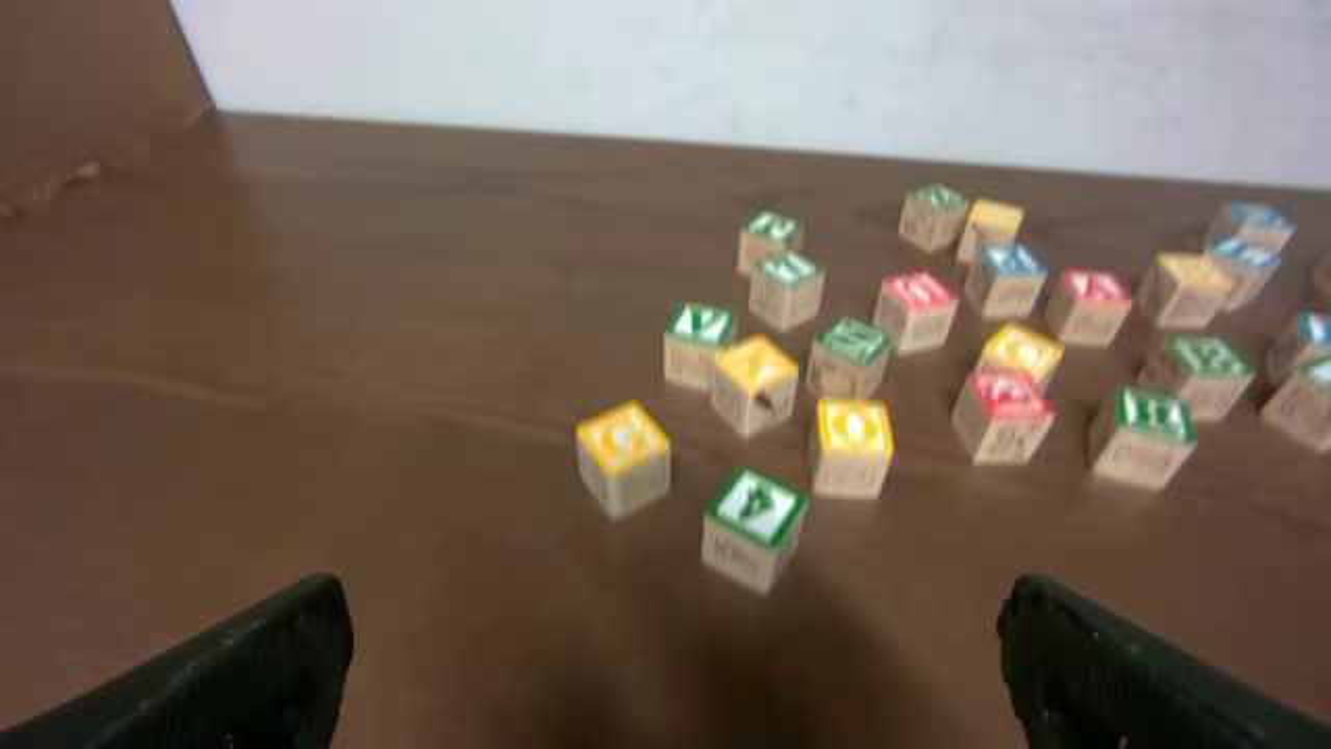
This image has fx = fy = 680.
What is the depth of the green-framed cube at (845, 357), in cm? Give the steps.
True size ≈ 3.5 cm
Endpoints: (812, 352), (884, 364)
Size in pixels = √((884 - 812)² + (364 - 352)²) = 73 px
Depth = focal length · true size / size in pixels = 680 · 3.5 / 73 = 32.6 cm
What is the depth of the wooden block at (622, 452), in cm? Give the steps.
True size ≈ 4.1 cm
Endpoints: (603, 414), (647, 502)
Size in pixels = √((647 - 603)² + (502 - 414)²) = 98 px
Depth = focal length · true size / size in pixels = 680 · 4.1 / 98 = 28.4 cm
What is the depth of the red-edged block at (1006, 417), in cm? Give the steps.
True size ≈ 4.3 cm
Endpoints: (953, 417), (1053, 417)
Size in pixels = 1053 - 953 = 100 px
Depth = focal length · true size / size in pixels = 680 · 4.3 / 100 = 29.2 cm
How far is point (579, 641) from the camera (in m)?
0.246
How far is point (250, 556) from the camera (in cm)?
27.1
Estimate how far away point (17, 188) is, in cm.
48.3
